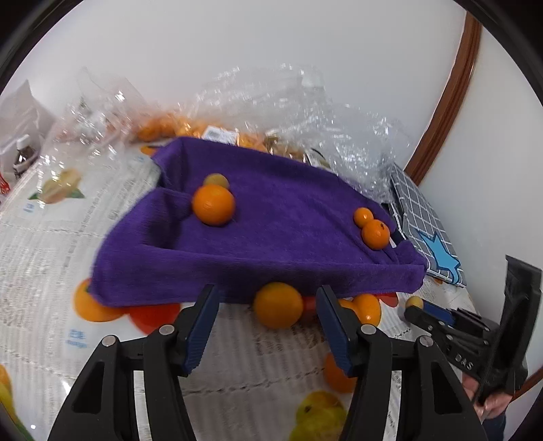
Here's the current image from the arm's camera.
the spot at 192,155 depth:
24.8 cm.
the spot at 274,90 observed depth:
33.7 cm.
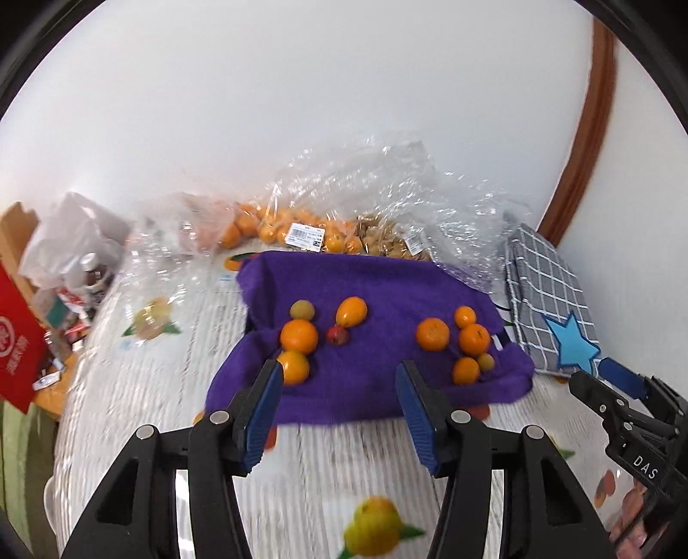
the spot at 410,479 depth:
20.4 cm.
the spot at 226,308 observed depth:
31.4 cm.
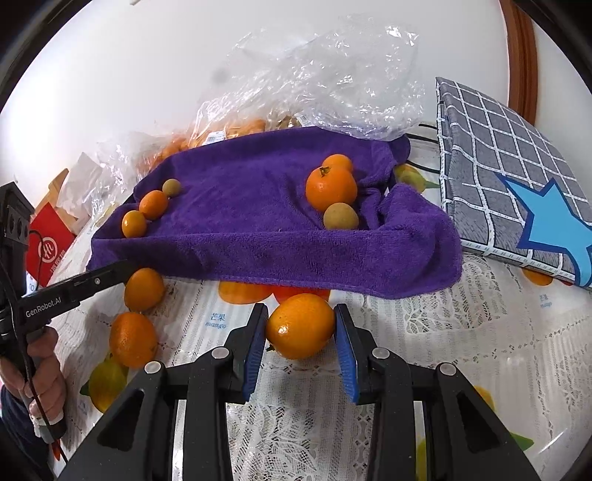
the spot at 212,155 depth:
30.3 cm.
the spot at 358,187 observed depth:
18.8 cm.
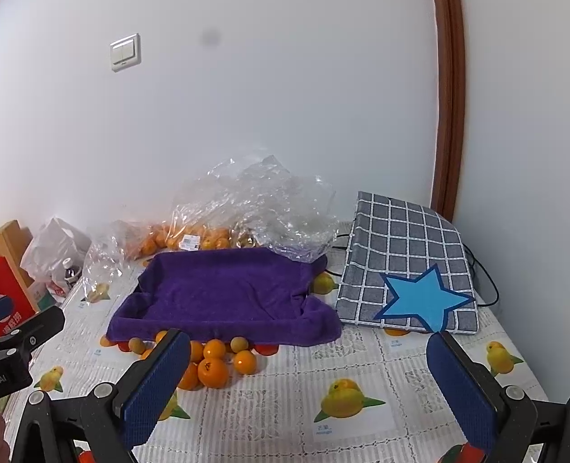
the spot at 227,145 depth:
64.8 cm.
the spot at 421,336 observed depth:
35.9 cm.
